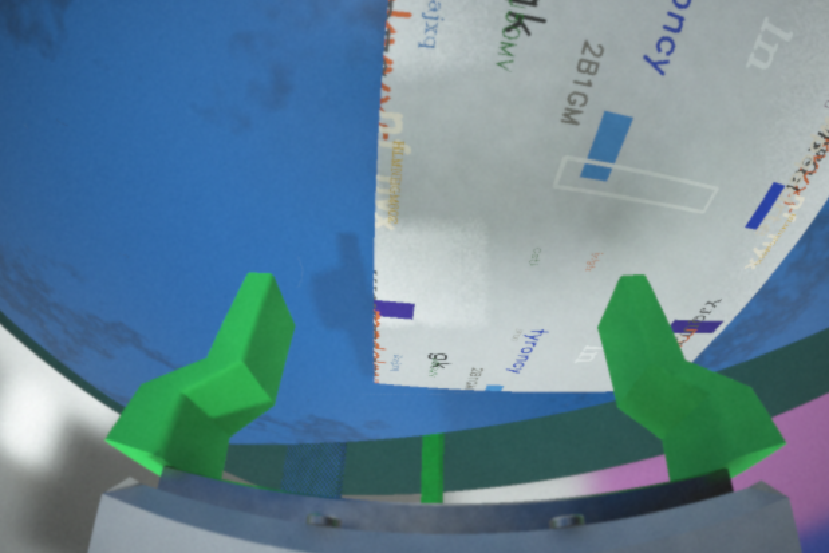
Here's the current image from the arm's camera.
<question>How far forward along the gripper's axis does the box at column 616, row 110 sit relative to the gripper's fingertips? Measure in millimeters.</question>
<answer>25</answer>
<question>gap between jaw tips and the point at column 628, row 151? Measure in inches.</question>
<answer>2.3</answer>
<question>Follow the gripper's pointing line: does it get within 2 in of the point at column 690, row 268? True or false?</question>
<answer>False.</answer>
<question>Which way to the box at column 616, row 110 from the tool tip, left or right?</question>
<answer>right</answer>
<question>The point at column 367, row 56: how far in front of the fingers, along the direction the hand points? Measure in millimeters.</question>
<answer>63</answer>
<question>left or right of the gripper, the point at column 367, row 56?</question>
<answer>left</answer>
